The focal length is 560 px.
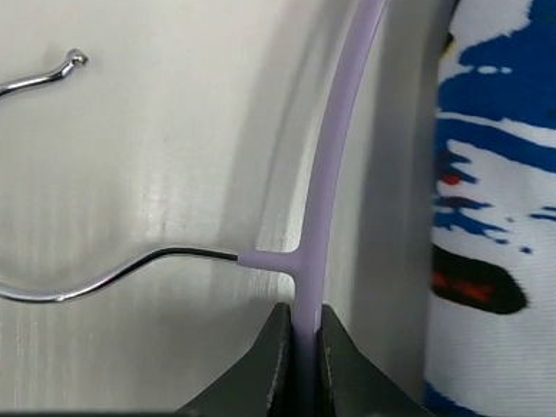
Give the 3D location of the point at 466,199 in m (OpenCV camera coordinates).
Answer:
(0.043, -0.002, 0.127)

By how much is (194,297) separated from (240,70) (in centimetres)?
6.0

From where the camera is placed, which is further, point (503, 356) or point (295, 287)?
point (295, 287)

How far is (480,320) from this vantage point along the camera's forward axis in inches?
4.70

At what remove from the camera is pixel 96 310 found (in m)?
0.134

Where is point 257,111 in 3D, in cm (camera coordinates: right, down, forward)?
(-0.5, -2.5, 15.1)

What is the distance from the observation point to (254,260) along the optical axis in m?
0.146

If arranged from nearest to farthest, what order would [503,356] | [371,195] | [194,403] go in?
1. [194,403]
2. [503,356]
3. [371,195]

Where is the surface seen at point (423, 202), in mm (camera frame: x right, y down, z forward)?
(43, -2, 166)

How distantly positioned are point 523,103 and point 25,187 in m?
0.114

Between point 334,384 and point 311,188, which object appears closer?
point 334,384

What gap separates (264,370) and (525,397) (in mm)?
55

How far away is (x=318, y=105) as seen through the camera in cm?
15.7

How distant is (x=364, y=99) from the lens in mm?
162

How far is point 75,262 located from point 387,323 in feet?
0.281

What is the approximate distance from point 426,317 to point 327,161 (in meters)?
0.059

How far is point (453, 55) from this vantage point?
13.9 centimetres

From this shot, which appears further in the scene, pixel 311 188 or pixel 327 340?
pixel 311 188

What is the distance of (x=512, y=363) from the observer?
11.4cm

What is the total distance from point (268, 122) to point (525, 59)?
6.4 centimetres

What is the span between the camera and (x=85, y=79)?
0.452 feet

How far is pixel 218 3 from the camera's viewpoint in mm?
150

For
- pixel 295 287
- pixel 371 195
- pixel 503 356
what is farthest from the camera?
pixel 371 195
